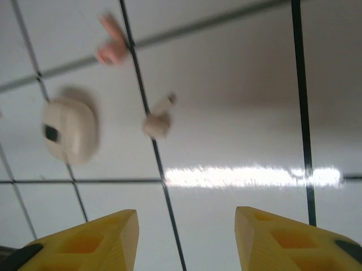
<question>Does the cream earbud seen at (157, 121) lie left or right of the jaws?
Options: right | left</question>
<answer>left</answer>
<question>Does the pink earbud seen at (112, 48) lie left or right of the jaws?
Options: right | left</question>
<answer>left</answer>
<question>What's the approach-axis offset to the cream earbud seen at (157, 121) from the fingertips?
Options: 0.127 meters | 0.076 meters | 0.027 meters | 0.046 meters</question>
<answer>0.076 meters</answer>
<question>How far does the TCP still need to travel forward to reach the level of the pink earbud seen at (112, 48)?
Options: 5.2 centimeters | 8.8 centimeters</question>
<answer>8.8 centimeters</answer>
